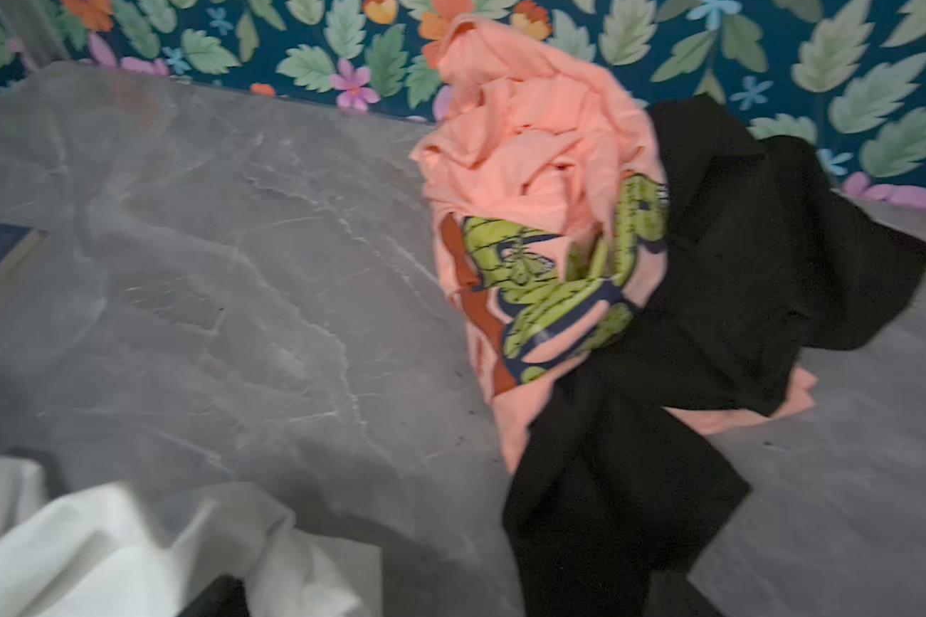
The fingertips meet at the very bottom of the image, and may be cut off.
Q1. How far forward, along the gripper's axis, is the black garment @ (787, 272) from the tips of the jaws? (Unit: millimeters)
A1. 225 mm from the fingertips.

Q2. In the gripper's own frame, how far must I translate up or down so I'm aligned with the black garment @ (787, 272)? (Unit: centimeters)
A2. In the gripper frame, the vertical correction needed to align with the black garment @ (787, 272) is 2.5 cm down.

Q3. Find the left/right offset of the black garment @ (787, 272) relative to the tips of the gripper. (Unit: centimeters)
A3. 22.3 cm right to line up with the black garment @ (787, 272).

